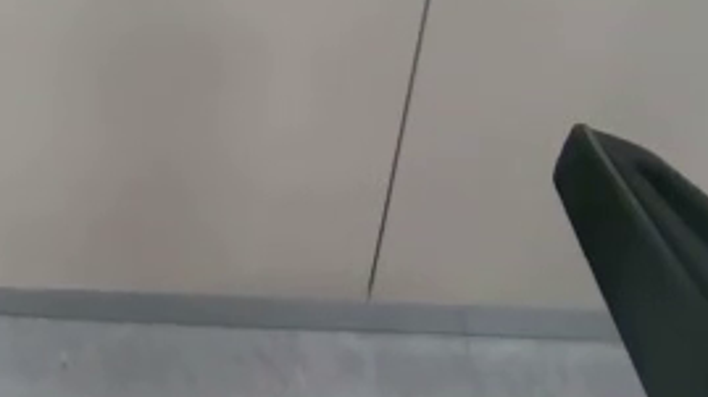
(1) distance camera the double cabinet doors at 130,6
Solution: about 23.0 in
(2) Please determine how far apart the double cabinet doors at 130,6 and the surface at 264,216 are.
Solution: about 8.9 in
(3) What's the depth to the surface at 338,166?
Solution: about 27.7 in
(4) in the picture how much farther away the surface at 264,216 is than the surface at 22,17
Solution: about 6.1 in
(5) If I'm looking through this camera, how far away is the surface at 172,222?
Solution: about 28.6 in
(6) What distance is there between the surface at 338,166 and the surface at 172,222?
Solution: about 5.9 in
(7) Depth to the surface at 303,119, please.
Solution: about 26.3 in
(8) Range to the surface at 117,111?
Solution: about 25.3 in
